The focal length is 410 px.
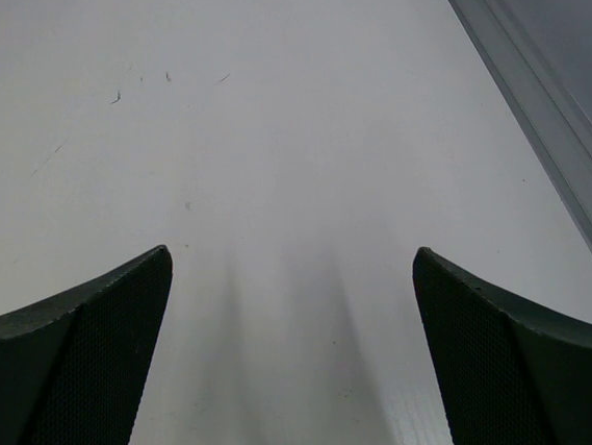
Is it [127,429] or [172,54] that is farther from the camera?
[172,54]

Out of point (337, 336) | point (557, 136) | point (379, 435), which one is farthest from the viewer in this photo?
point (557, 136)

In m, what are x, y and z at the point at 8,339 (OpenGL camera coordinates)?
(-0.050, -0.020, -0.070)

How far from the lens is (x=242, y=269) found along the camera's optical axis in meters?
0.24

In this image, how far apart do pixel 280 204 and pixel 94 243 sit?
0.391 ft

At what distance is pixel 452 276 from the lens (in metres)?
0.12

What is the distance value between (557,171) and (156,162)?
292 mm

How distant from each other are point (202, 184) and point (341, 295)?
0.12 m

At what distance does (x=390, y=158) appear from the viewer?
0.939 ft

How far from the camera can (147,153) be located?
28.9 centimetres

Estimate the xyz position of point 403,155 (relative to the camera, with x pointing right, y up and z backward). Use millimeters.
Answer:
(76, 47, -287)

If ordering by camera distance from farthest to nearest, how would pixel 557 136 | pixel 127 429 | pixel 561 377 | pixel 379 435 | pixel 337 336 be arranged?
pixel 557 136 → pixel 337 336 → pixel 379 435 → pixel 127 429 → pixel 561 377

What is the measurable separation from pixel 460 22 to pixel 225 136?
0.25 m

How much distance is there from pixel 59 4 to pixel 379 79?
310mm

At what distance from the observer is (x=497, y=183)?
0.28 metres

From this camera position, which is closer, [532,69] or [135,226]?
[135,226]

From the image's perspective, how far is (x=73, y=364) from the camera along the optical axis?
0.09m

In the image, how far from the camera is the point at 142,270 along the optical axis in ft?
0.41

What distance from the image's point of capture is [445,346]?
0.395ft

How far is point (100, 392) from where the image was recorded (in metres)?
0.10

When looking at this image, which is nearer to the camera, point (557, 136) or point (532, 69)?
point (557, 136)

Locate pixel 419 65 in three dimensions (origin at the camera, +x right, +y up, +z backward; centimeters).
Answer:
(10.4, 13.2, -33.6)

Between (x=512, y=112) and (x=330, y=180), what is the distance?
0.17m
